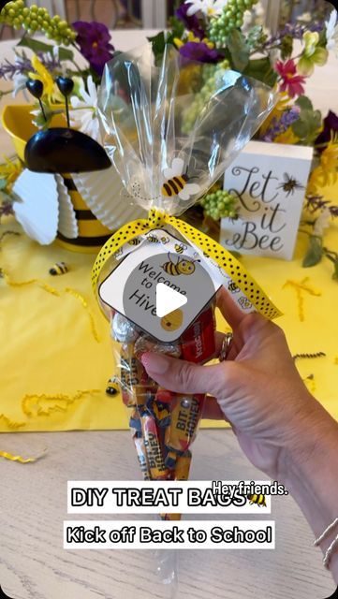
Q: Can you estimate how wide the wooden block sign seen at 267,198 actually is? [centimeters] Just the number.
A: 8.9
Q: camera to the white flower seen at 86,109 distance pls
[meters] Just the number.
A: 0.845
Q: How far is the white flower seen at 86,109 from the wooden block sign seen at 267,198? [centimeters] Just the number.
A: 22.3
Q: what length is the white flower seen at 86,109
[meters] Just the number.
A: 0.060
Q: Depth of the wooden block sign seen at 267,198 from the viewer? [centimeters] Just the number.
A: 90.6
